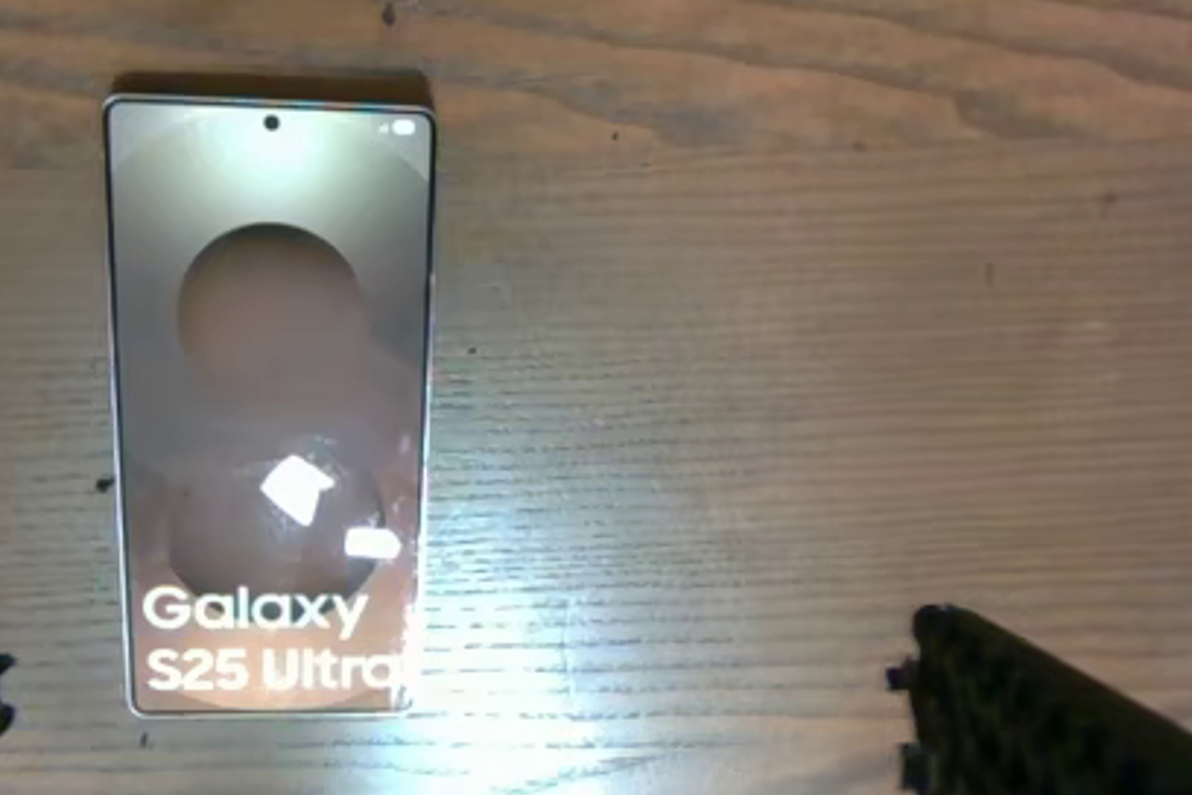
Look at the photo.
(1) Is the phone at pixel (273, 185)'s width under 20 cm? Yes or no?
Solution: yes
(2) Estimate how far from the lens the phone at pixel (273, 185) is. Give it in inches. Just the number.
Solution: 8.8
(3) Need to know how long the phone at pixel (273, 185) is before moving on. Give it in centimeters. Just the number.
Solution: 16.7
